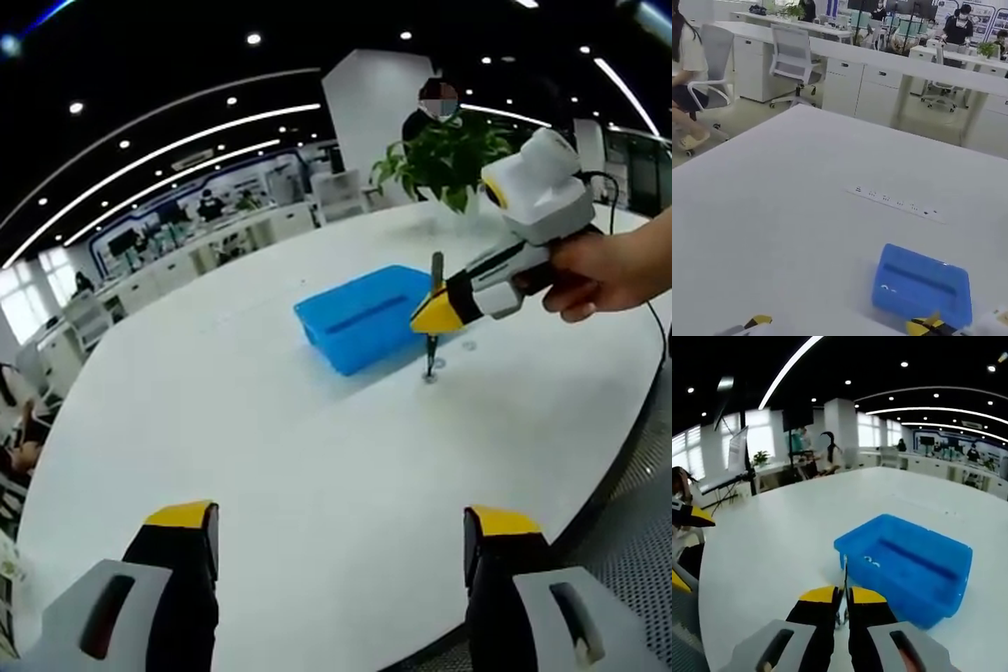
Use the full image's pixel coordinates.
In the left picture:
(1) Is the leafy plant located at (447, 155) in excess of 1 m from the lens? Yes or no?
Solution: No
(2) From this vantage point, how far off is the spot at pixel (293, 195)?
Solution: 3.12 m
(3) Estimate the real-world distance between the spot at pixel (542, 168) and the leafy plant located at (447, 155).
Solution: 0.52 m
(4) Between the spot at pixel (440, 412) and the spot at pixel (166, 155), what's the distance?
Solution: 6.05 m
(5) distance camera the spot at pixel (299, 168)
Solution: 4.93 m
(6) How far apart, point to point, are the spot at pixel (297, 213) and the spot at pixel (299, 168)?
Solution: 3.08 m
(7) Estimate the real-world distance between the spot at pixel (293, 195) and the spot at pixel (549, 320).
Solution: 3.33 m
(8) What's the camera depth reading for the spot at pixel (549, 320)?
Solution: 0.30 m
